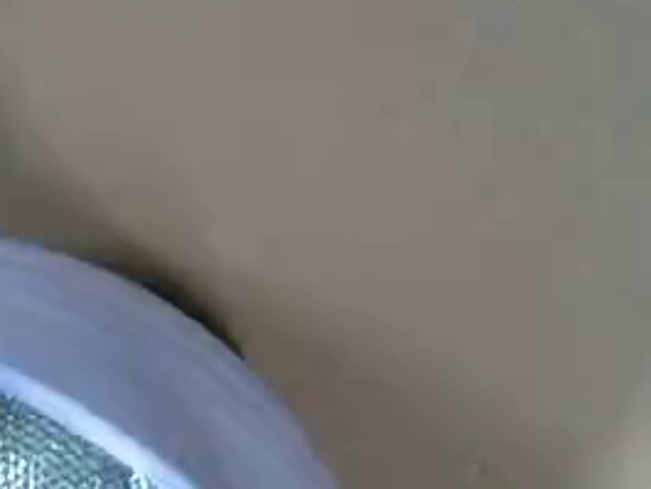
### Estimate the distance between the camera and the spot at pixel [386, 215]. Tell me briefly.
Maybe 140mm.

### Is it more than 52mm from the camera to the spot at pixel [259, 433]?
yes

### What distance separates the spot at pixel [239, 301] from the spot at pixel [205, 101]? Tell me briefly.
About 33mm, straight-line.

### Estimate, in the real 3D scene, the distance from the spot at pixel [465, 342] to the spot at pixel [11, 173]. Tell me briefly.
75mm or so.

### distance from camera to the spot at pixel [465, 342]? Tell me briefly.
Roughly 148mm from the viewpoint.

